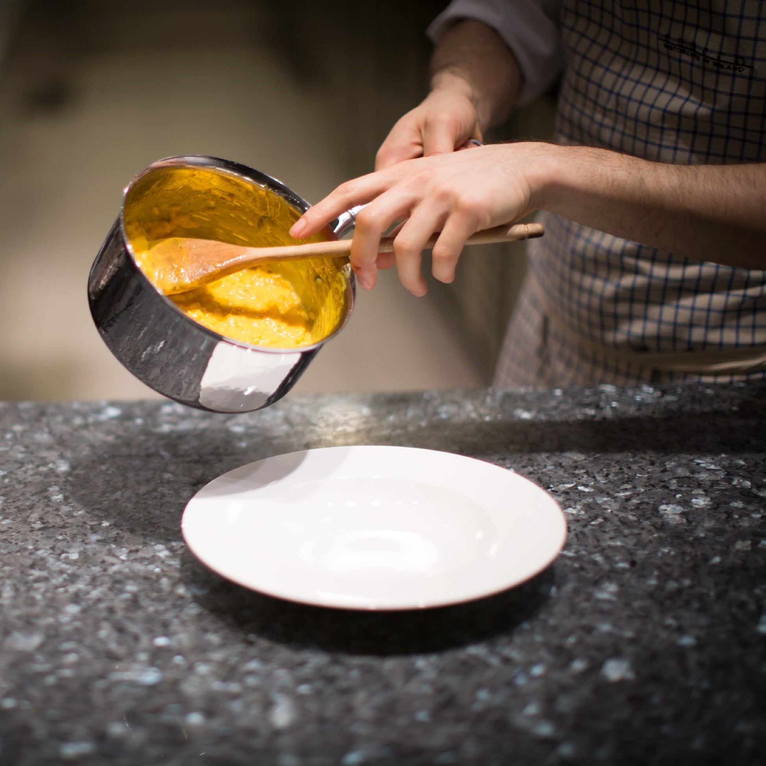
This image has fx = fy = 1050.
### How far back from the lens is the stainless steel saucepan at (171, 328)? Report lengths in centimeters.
70.2 cm.

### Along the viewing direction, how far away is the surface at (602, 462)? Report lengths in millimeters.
852 mm.

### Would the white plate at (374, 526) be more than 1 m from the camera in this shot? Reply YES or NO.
NO.

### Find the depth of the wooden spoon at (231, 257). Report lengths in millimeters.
790 mm.

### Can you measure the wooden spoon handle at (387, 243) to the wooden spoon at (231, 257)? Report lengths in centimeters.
11.8 cm.

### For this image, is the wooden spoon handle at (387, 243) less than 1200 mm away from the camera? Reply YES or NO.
YES.

